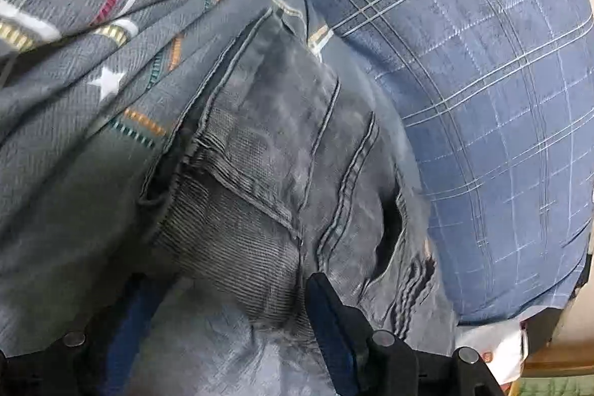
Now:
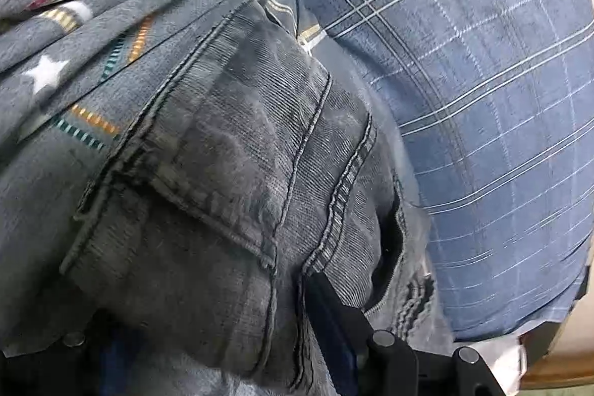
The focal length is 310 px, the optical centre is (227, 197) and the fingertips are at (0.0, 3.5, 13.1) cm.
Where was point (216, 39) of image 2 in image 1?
[245, 51]
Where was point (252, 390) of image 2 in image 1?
[276, 351]
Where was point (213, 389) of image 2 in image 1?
[244, 350]
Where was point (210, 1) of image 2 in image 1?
[232, 12]
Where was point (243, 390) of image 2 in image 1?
[268, 350]
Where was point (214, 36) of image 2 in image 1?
[244, 48]
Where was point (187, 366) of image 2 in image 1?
[224, 329]
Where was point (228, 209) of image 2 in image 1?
[267, 192]
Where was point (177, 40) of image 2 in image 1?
[206, 49]
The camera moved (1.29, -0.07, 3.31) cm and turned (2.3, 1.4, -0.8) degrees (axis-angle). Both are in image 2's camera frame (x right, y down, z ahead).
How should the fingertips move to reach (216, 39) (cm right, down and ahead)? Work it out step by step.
Same point in image 1: (245, 51)
Lens distortion: large, but it has little effect on this depth
With the camera's turn undone = (245, 51) rotated by (-2.3, -1.4, 0.8) degrees = (239, 66)
Parallax in y = 66 − 39 = 27 px
Pixels from centre = 66 − 197 = -131 px
Depth = (focal length × move down − pixels from centre × move ahead) ÷ parallax = (310 × (-0.07) − (-131) × 3.31) ÷ 27 = (-21.7 − (-433.61)) ÷ 27 = 411.91 ÷ 27 = 15.3 cm
Right of the camera ≈ -0.6 cm
Down from the camera ≈ -8.7 cm
From the fingertips = (right, down, depth) − fingertips = (-0.6, -8.7, 15.3) − (0.0, 3.5, 13.1) = (-0.6, -12.2, 2.2) cm
Between the fingers? no
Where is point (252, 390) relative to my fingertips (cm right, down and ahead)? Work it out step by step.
Same point in image 1: (276, 351)
Lens distortion: too large to triangulate
Depth by eye ≈ 16.2 cm
Right of the camera ≈ 1.5 cm
Down from the camera ≈ 11.7 cm
From the fingertips = (right, down, depth) − fingertips = (1.5, 11.7, 16.2) − (0.0, 3.5, 13.1) = (1.5, 8.2, 3.1) cm
Between the fingers? no
